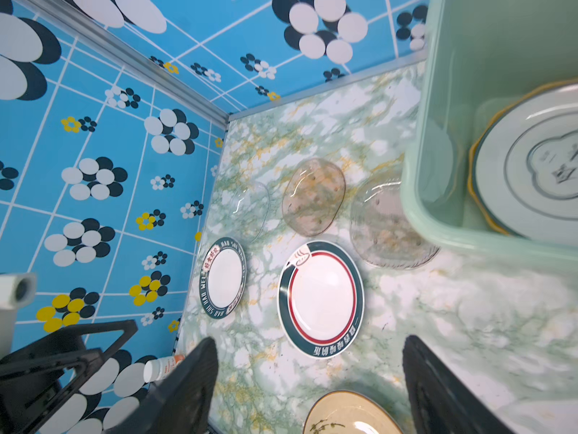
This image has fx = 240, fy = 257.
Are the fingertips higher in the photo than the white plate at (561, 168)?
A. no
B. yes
A
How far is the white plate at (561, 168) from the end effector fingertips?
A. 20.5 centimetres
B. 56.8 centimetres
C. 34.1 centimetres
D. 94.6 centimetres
C
